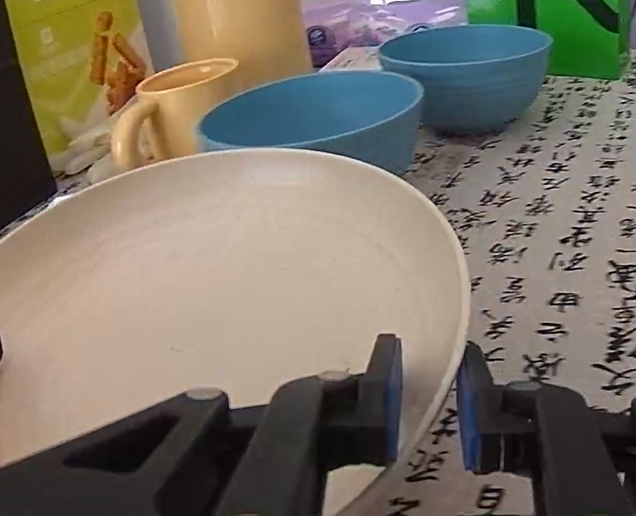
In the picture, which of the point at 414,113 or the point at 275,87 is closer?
the point at 414,113

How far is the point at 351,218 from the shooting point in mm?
210

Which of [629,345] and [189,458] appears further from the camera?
[629,345]

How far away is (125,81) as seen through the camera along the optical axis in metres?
0.648

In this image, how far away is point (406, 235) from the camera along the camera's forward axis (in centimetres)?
18.9

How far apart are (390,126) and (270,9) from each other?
12.65 inches

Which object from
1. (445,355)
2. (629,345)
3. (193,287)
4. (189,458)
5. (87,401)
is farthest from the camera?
(629,345)

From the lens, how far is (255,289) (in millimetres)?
212

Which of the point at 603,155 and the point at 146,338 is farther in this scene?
the point at 603,155

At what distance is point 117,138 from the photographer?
0.461 m

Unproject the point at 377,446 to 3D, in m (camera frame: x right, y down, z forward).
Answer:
(0.009, 0.030, 0.092)

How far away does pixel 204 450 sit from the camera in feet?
0.266

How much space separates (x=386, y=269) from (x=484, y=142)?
1.008 feet

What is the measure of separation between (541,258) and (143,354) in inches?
8.58

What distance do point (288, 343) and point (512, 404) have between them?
106 millimetres

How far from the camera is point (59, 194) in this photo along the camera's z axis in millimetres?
533

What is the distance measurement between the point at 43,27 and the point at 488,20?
1.552 ft

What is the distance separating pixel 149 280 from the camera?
22.4 cm

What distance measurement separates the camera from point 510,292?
0.971ft

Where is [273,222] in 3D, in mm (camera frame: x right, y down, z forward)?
(-17, -13, 227)

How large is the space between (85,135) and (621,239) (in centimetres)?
49.5

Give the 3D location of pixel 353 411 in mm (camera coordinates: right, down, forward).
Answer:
(5, 25, 97)

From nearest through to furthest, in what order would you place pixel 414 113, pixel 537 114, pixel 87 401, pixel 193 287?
pixel 87 401 → pixel 193 287 → pixel 414 113 → pixel 537 114
